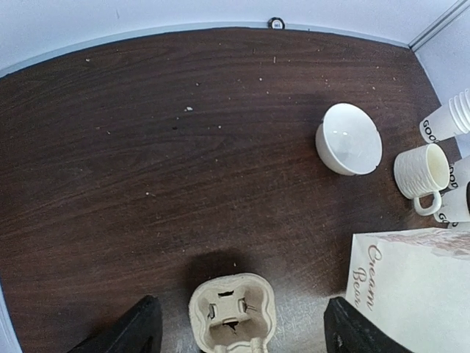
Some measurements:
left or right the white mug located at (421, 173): Right.
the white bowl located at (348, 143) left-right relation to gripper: Right.
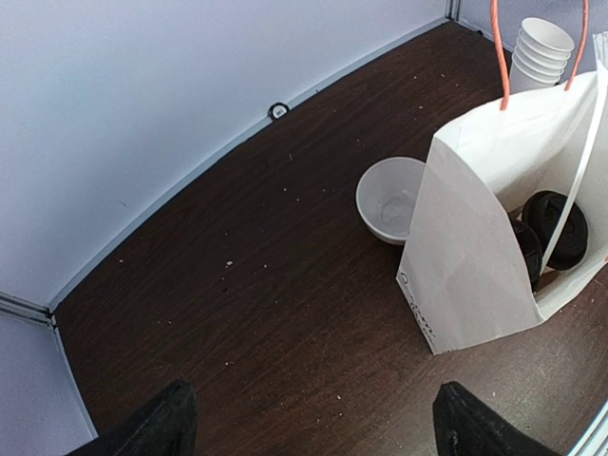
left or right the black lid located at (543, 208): Right.
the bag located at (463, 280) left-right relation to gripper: Right.
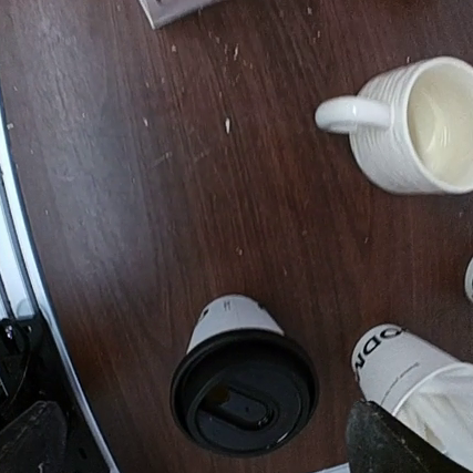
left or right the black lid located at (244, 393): Right.
